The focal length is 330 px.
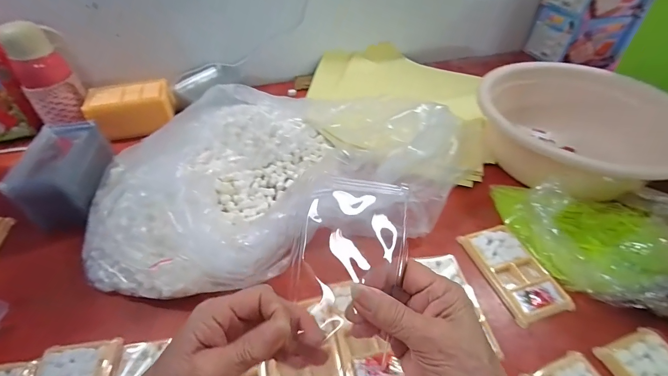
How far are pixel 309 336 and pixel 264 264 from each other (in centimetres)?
19.6

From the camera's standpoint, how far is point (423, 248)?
0.49 meters

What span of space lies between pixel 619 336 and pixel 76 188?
2.473 ft

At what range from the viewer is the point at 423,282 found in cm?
23.6

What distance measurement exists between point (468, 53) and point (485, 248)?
81.8 cm

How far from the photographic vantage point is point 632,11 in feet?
2.73

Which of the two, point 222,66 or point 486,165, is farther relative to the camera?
point 222,66

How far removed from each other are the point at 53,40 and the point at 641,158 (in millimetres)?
1051

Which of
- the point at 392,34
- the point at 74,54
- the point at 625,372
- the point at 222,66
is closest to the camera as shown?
the point at 625,372

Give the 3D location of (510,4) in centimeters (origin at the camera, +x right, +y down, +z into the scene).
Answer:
(50.3, -52.1, 95.2)

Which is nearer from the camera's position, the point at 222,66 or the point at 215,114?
the point at 215,114

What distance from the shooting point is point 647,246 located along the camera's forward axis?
43.0cm

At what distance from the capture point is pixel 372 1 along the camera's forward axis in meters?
1.07

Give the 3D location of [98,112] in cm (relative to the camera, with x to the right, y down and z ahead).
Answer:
(-44.7, -14.2, 63.6)

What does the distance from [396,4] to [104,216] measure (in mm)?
1022

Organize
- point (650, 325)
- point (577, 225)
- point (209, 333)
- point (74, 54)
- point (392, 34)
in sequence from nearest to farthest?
point (209, 333), point (650, 325), point (577, 225), point (74, 54), point (392, 34)

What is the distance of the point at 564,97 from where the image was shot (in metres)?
0.65

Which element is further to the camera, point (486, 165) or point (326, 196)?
point (486, 165)

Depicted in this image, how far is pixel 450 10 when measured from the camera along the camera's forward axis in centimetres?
103.7

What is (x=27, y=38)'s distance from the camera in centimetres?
59.0

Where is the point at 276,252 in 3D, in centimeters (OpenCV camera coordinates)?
(-7.6, 8.6, 44.7)

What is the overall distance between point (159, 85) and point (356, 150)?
0.45 meters

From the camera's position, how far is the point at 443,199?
49.5 cm
